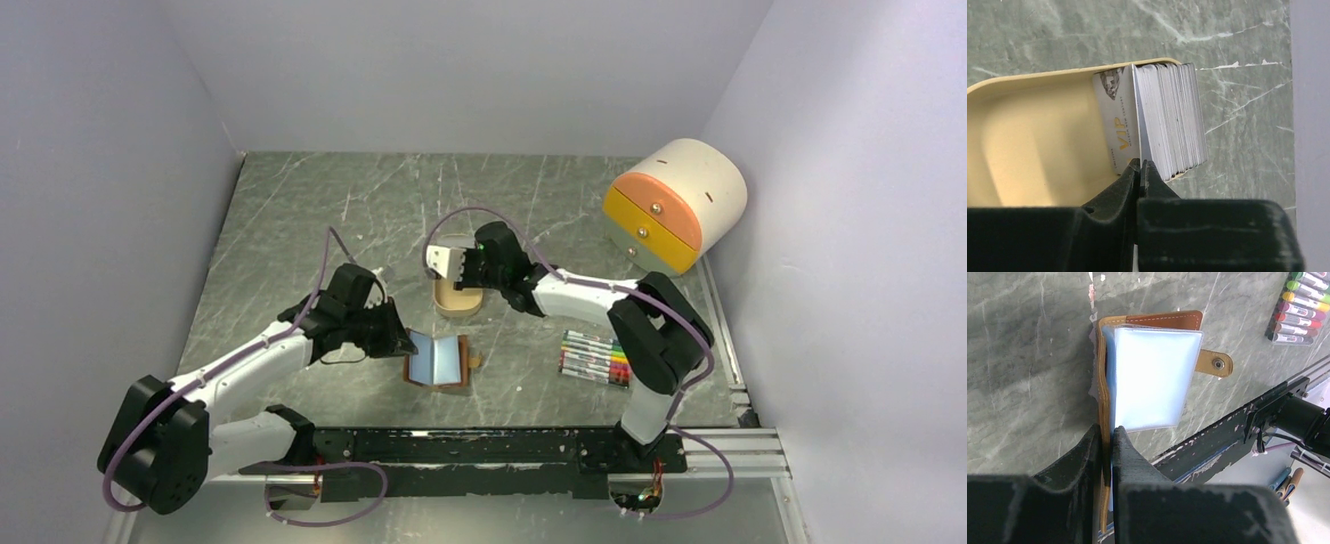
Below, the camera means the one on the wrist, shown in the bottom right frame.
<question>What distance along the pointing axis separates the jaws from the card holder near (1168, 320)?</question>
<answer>93mm</answer>
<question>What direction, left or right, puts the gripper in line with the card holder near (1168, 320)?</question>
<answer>Right</answer>
